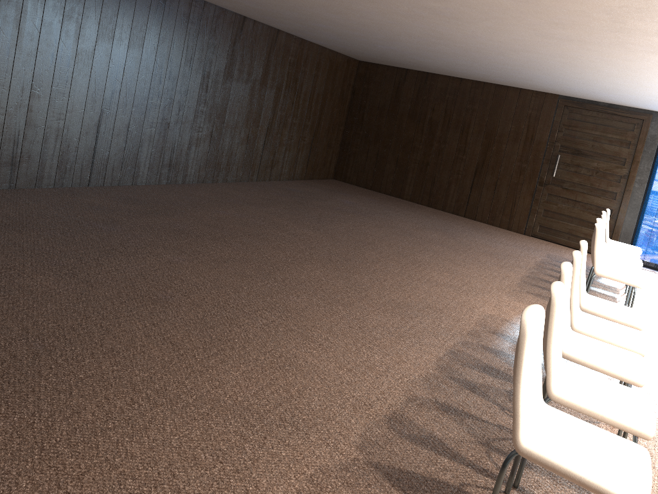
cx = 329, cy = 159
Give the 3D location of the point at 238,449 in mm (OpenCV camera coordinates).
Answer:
(-385, 1234, 2404)

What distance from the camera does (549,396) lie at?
2535mm

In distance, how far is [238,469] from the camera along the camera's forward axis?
228 centimetres

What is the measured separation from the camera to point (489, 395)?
3.42 metres

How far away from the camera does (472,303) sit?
204 inches

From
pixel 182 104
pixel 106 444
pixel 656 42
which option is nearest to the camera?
pixel 106 444

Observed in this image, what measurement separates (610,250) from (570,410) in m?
4.18

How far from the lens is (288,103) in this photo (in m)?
9.51

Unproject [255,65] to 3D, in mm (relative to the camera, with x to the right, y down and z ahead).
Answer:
(-1113, -1421, 8522)

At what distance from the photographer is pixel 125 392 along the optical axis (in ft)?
8.65

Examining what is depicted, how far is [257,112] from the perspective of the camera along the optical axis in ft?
29.0

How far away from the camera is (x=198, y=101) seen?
765 centimetres

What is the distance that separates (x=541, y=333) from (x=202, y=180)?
6.37 metres

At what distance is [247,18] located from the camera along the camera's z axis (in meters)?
8.10

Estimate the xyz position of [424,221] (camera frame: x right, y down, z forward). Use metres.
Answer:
(1.51, 0.98, 8.92)

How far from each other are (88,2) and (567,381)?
5.57 m

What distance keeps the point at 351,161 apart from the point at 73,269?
7.78 metres

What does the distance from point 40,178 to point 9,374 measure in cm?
375

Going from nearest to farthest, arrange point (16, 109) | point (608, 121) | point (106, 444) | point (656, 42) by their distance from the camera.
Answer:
point (106, 444) → point (656, 42) → point (16, 109) → point (608, 121)

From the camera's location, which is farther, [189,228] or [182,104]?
[182,104]

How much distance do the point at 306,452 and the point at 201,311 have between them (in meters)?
1.47

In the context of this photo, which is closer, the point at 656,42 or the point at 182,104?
the point at 656,42
